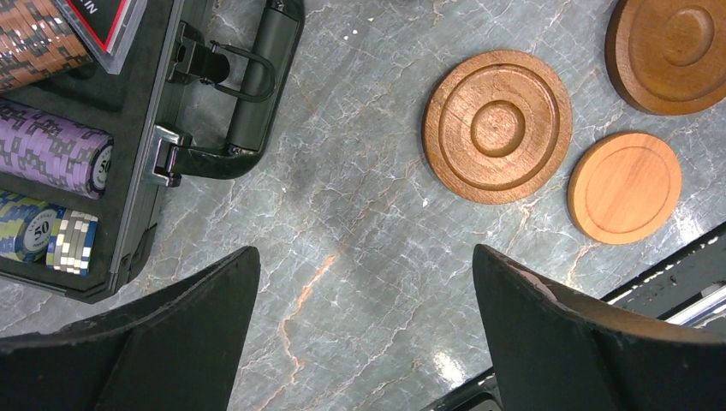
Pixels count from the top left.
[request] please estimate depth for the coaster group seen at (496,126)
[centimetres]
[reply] 27.1 cm
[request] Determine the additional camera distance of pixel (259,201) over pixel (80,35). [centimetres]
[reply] 7.6 cm
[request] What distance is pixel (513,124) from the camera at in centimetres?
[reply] 27.1 cm
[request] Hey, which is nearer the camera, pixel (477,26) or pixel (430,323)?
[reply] pixel (477,26)
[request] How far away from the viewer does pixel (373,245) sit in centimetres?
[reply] 29.1 cm
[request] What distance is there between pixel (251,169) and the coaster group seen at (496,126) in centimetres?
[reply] 18.0 cm
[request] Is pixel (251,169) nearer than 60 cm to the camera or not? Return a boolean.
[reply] true
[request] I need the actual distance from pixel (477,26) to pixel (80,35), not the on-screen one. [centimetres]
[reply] 24.2 cm
